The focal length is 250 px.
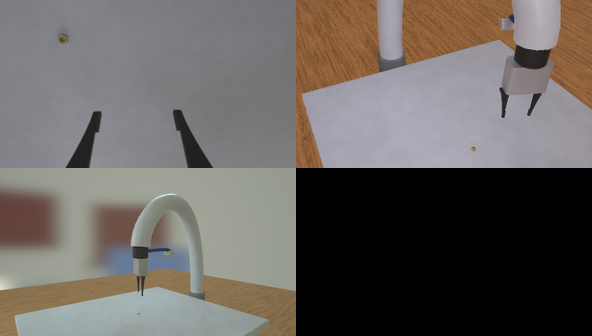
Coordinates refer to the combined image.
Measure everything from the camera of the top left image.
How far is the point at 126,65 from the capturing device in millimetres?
288

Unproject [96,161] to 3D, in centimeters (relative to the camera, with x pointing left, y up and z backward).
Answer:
(7.7, -11.6, -37.0)

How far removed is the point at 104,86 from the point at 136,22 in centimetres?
8.7

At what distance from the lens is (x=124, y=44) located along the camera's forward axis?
27.4 cm

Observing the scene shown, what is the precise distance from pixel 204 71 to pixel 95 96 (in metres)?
0.14

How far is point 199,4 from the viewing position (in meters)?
0.26

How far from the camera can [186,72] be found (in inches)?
11.69

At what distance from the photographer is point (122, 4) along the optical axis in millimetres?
252

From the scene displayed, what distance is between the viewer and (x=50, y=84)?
0.30 m

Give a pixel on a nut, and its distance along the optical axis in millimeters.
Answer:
(62, 41), 266 millimeters

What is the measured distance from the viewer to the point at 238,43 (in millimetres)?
281

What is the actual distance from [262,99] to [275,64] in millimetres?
49

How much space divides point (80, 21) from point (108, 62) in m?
0.05

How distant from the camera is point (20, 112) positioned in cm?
31.6

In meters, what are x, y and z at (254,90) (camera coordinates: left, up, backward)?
(-0.131, -0.008, -0.315)
